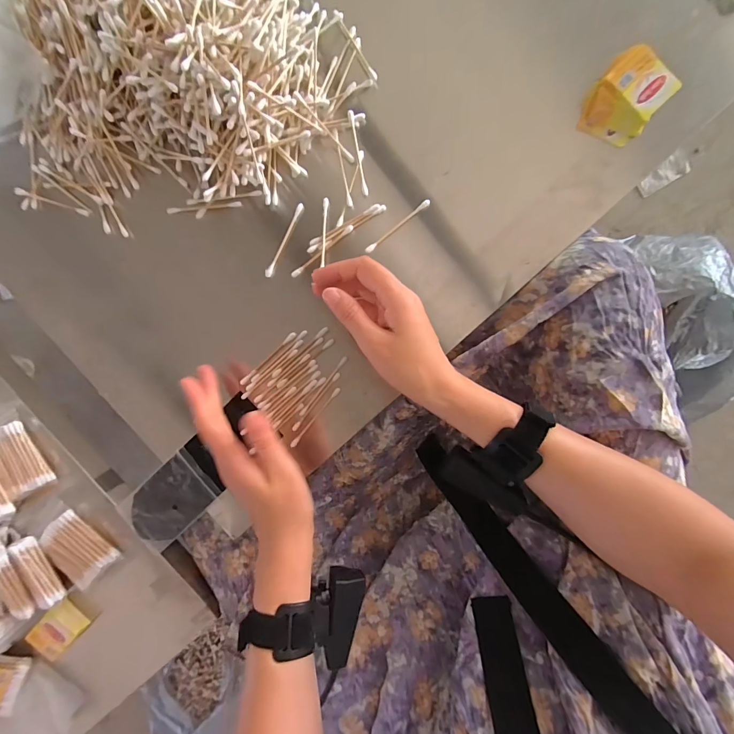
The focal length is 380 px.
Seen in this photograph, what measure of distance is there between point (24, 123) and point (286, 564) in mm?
467

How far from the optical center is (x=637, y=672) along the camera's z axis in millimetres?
276

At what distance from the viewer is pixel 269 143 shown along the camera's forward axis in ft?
1.06

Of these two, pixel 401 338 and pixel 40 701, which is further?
pixel 40 701

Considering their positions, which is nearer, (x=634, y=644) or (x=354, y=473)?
(x=634, y=644)

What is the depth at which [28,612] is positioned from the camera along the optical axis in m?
0.38

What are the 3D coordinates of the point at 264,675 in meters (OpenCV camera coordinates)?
(-0.073, 0.221, 0.271)

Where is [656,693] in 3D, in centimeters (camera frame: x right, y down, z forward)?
(20.9, 23.5, 27.3)

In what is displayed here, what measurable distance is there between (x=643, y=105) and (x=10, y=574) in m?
0.71

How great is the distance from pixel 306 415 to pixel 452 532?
194 mm

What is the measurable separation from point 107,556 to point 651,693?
485mm

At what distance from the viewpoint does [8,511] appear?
372mm

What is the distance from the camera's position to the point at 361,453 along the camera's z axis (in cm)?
41.1

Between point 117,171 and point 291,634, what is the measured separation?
42.7cm

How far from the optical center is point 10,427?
15.38 inches

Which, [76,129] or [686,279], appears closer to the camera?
[76,129]

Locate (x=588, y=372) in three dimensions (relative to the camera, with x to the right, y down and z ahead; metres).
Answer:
(0.180, 0.005, 0.308)

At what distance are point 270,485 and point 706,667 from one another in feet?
1.18

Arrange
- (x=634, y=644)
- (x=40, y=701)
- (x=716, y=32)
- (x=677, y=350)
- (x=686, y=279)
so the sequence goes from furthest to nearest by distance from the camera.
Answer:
(x=677, y=350) > (x=686, y=279) > (x=40, y=701) > (x=716, y=32) > (x=634, y=644)

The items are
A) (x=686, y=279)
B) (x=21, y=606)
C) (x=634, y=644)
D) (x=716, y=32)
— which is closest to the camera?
(x=634, y=644)

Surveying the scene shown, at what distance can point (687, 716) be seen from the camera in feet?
0.87

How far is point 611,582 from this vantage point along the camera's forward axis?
0.29m

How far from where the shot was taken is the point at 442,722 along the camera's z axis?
314mm
